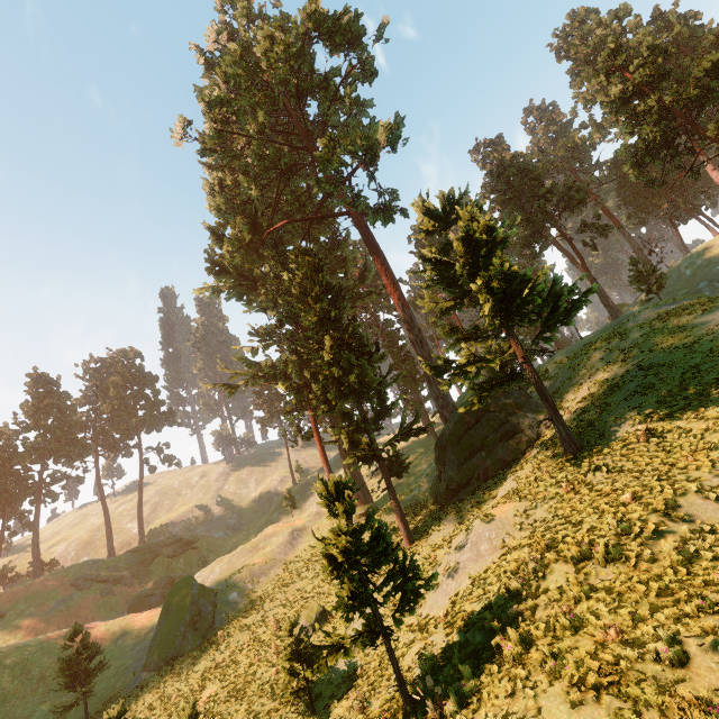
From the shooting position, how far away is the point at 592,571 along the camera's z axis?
30.7 ft

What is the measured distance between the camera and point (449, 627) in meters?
11.5

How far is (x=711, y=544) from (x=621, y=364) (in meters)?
17.3

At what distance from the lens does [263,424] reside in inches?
2598

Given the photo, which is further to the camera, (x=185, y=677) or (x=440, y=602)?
(x=185, y=677)

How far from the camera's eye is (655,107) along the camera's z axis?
86.2ft

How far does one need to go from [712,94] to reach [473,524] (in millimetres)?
35258

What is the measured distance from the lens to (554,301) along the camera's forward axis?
1900 cm

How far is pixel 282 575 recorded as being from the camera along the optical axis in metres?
31.2

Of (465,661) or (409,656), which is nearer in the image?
(465,661)

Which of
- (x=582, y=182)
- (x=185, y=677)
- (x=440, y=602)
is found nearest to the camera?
(x=440, y=602)

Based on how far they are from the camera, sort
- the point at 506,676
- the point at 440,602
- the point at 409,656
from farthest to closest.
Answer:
the point at 440,602
the point at 409,656
the point at 506,676

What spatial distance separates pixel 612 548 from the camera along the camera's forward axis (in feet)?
30.3

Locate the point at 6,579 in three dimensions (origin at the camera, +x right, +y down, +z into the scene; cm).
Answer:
(-5405, 3360, 5500)

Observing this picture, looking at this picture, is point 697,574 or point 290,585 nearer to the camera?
point 697,574

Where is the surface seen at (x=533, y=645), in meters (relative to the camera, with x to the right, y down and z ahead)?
(4.00, 6.59, 8.28)

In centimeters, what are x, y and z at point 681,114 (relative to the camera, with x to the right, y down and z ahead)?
(2458, -1875, 2745)

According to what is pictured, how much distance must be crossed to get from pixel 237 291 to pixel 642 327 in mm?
40156

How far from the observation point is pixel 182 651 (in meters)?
26.1

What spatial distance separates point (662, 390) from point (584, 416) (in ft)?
13.4

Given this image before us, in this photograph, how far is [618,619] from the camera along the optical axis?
7430 mm

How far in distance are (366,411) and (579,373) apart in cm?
1659

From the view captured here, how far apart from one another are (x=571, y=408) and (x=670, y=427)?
381 inches
